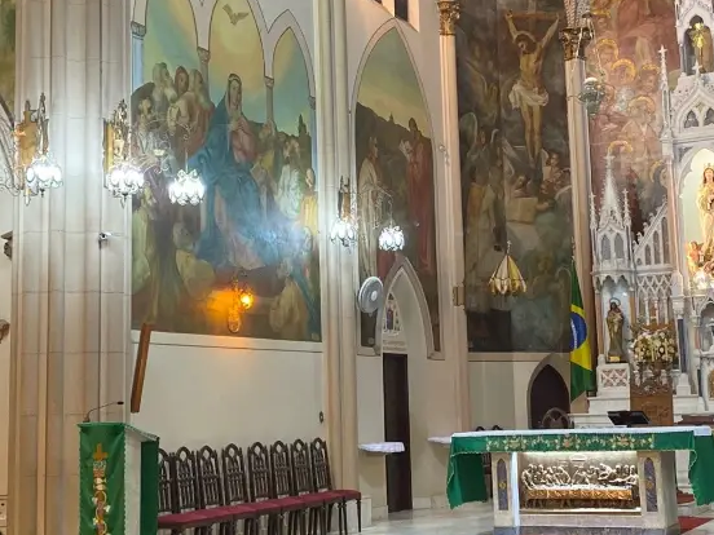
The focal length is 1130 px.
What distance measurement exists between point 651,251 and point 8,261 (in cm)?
1169

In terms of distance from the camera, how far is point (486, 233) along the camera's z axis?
1963 centimetres

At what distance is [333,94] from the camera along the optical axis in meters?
15.5

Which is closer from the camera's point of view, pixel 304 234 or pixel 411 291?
pixel 304 234

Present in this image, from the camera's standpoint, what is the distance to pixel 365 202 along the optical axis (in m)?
16.4

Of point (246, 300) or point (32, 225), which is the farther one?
point (246, 300)

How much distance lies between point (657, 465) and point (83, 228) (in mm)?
6078

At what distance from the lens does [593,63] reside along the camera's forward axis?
21.0m

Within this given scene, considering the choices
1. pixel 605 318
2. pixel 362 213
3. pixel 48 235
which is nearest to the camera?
pixel 48 235

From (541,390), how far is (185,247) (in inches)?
391

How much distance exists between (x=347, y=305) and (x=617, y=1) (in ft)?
31.4

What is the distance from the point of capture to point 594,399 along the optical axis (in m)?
18.7

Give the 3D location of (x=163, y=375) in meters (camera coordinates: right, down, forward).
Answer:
(-2.06, 1.15, 12.20)

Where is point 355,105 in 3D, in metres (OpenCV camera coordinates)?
(-0.03, -2.35, 16.28)

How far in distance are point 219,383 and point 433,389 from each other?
5.64 metres

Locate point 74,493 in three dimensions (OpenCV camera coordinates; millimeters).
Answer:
(-2581, 2064, 10532)

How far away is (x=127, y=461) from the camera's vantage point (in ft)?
31.0

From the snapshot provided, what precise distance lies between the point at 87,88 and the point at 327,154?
191 inches

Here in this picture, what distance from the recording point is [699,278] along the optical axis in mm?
18639

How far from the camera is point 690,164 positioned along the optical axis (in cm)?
1895

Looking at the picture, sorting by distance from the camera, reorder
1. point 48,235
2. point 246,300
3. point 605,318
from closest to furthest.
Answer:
point 48,235 → point 246,300 → point 605,318

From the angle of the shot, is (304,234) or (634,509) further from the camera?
(304,234)

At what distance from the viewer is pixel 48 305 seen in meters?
10.6
